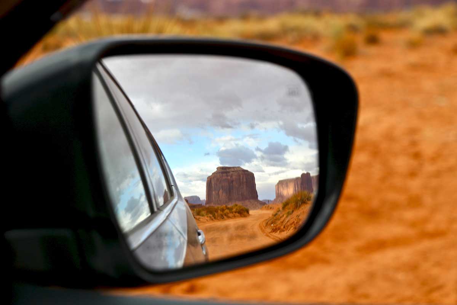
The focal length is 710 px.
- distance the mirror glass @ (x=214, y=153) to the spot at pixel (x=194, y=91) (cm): 5.1
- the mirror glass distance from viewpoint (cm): 46.0
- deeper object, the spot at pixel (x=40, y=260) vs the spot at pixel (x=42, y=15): spot at pixel (x=42, y=15)
